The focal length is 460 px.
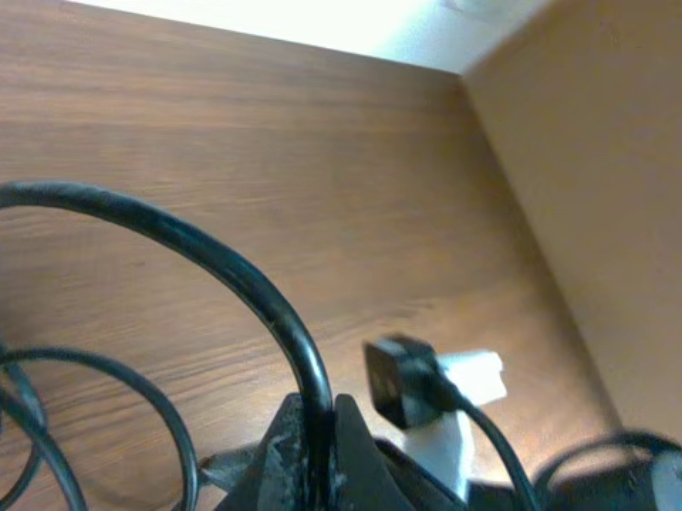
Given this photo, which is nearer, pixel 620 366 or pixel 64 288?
pixel 64 288

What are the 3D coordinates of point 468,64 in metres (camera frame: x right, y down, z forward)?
(0.255, -0.384, 0.930)

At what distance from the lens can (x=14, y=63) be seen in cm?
40.7

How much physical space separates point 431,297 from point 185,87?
1.337 ft

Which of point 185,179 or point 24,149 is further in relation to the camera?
point 185,179

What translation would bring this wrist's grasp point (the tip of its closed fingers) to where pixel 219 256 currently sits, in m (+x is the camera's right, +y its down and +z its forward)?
(-0.019, -0.034, -0.010)

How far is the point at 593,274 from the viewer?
84.6 cm

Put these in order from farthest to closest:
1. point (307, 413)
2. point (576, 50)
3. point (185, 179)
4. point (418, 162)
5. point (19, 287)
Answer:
point (576, 50) → point (418, 162) → point (185, 179) → point (19, 287) → point (307, 413)

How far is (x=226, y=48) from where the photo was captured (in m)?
0.57

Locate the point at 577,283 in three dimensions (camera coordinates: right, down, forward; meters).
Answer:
(0.440, 0.051, 0.867)

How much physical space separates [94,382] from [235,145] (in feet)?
0.96

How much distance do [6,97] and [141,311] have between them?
0.22 metres

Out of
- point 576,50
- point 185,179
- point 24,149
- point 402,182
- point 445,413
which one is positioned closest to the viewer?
point 445,413

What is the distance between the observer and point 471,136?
88.9cm

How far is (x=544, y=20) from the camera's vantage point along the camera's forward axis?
2.781 feet

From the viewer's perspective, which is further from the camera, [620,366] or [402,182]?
[620,366]

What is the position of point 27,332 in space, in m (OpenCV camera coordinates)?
(-0.236, 0.058, 0.338)

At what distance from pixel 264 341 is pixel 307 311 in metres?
0.07

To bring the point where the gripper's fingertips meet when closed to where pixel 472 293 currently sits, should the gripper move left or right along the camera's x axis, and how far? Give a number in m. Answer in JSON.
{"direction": "right", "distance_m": 0.201}

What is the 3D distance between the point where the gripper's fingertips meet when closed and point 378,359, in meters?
0.17

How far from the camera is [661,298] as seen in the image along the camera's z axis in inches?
30.50

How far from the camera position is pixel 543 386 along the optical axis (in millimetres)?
723

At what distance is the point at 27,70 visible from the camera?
411 millimetres

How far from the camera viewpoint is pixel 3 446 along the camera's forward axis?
305mm

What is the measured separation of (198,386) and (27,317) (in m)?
0.14

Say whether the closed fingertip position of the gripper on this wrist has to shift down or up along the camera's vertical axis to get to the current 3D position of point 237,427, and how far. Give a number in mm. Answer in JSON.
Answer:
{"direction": "down", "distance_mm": 120}

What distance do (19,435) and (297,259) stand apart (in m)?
0.30
